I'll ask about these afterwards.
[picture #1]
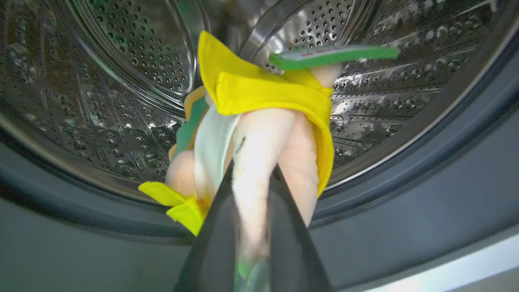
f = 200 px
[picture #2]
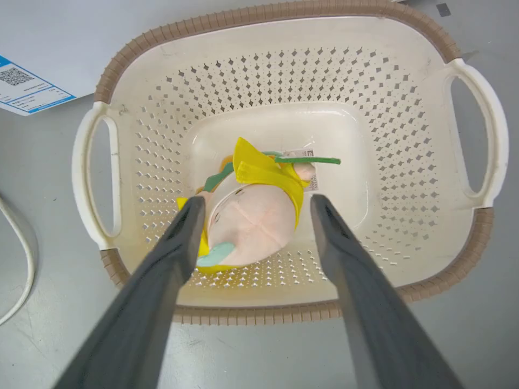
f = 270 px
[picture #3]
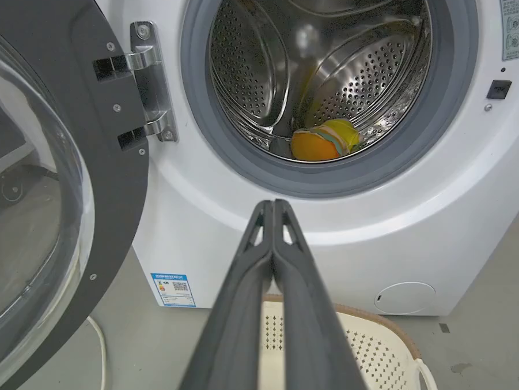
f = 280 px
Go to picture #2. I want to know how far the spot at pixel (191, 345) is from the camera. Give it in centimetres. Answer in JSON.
{"value_cm": 35.1}
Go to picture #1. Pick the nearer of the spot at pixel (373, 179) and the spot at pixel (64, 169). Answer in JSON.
{"value": "spot at pixel (64, 169)"}
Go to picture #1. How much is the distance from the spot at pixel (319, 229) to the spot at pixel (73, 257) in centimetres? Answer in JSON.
{"value_cm": 17.1}
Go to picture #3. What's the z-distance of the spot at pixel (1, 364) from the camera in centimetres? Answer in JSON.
{"value_cm": 21.3}
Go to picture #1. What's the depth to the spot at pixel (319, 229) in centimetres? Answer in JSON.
{"value_cm": 17.4}
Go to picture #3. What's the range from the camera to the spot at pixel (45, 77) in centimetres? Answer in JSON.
{"value_cm": 23.6}
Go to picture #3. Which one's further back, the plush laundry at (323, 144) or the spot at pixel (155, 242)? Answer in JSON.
{"value": "plush laundry at (323, 144)"}
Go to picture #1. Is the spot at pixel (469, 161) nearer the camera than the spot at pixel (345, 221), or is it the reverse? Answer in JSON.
{"value": "spot at pixel (469, 161)"}
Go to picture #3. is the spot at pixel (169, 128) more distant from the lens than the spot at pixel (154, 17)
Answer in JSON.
{"value": true}
